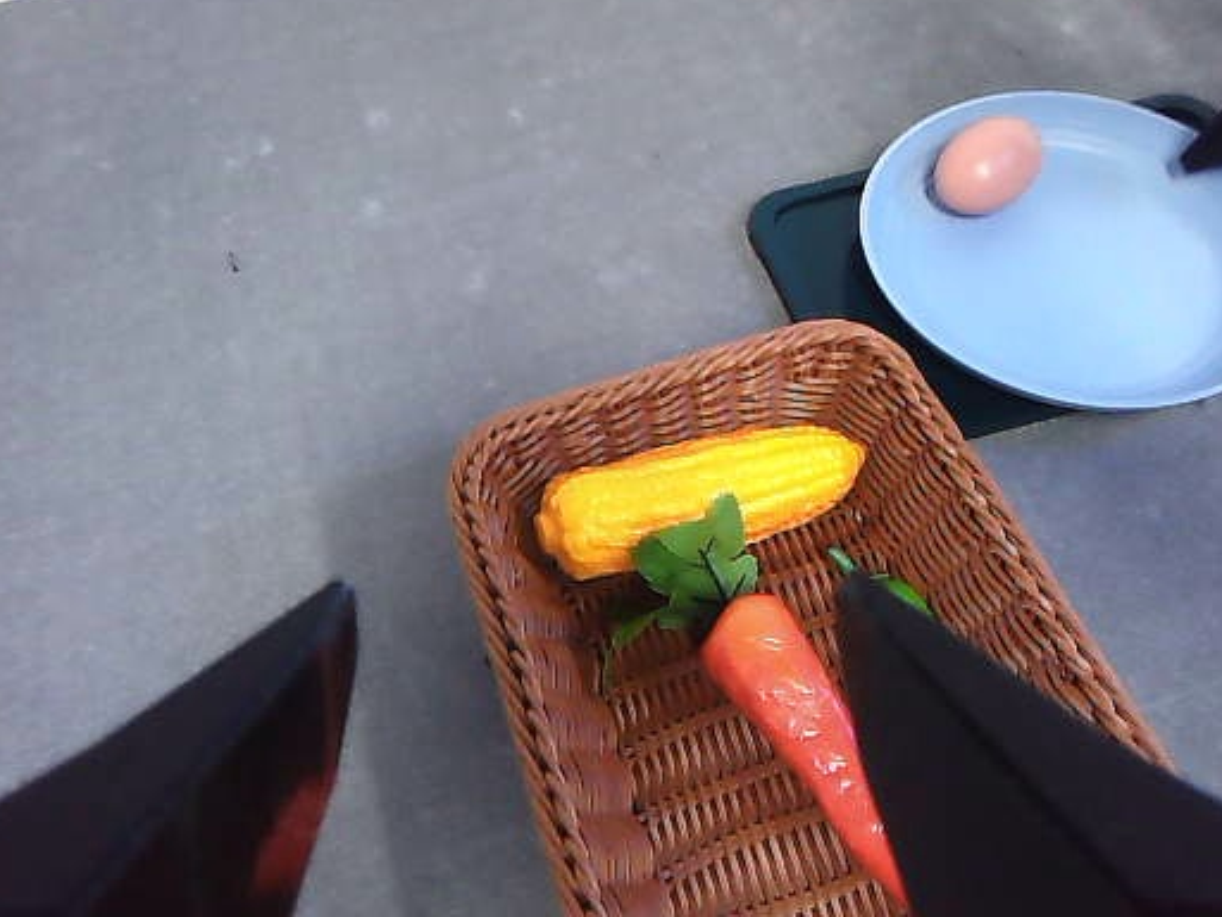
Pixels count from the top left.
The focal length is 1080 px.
Where would you grab the egg at (989, 165), its left or right side, to pull it in toward the middle of the image? Answer in JSON.

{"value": "left"}

To drag the egg at (989, 165) toward the centre of the photo, which way should it be pulled, right or left? Answer in JSON.

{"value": "left"}

